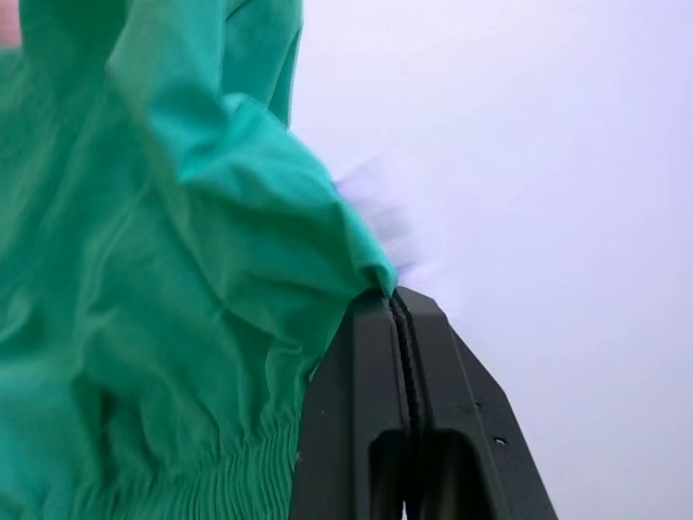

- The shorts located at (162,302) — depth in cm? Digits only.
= 11.9
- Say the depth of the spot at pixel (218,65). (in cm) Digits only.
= 10.0
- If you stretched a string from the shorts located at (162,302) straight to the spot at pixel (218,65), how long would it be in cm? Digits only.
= 6.4
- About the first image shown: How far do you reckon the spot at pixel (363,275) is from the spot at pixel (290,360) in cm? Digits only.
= 3.1
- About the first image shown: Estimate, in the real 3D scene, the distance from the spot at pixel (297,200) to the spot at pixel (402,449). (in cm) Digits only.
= 5.1
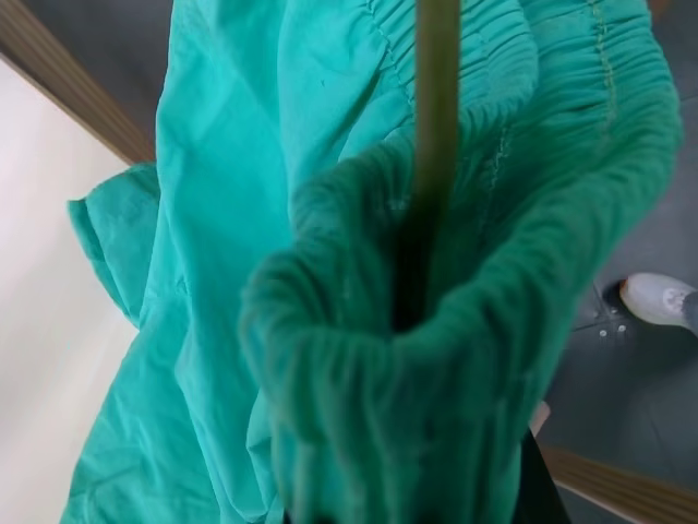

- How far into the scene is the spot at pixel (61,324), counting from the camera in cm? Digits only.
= 25.4
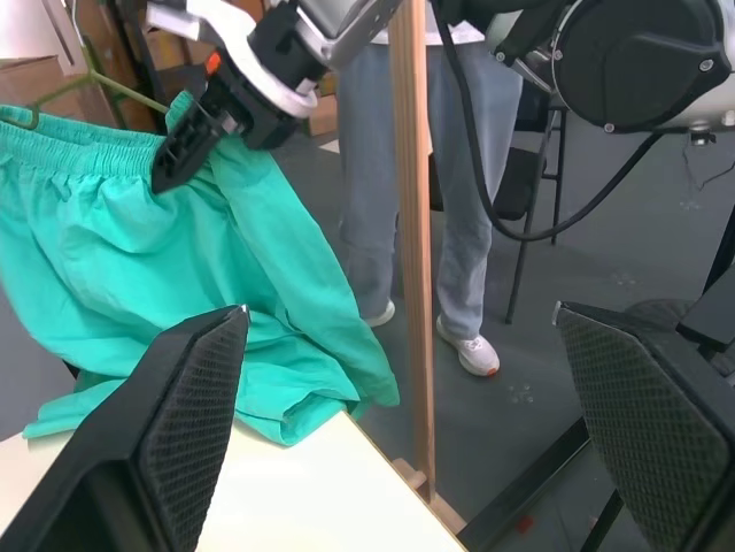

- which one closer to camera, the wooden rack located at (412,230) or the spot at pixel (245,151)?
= spot at pixel (245,151)
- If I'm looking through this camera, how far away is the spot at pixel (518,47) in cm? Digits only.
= 24.3
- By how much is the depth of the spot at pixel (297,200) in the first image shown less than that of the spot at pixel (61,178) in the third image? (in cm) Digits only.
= 22.7
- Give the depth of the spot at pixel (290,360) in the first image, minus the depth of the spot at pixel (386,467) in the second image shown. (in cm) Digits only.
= 4.0
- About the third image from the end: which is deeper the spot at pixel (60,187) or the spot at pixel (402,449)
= spot at pixel (60,187)
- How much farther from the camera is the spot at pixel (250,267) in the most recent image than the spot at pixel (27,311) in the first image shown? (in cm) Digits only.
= 21.1
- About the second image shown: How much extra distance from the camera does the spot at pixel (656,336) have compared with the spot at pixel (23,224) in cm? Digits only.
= 62.6
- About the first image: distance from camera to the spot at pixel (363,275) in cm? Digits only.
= 8.7
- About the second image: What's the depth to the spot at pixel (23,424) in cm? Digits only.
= 24.4
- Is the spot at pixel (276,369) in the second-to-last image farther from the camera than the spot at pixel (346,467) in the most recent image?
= nope
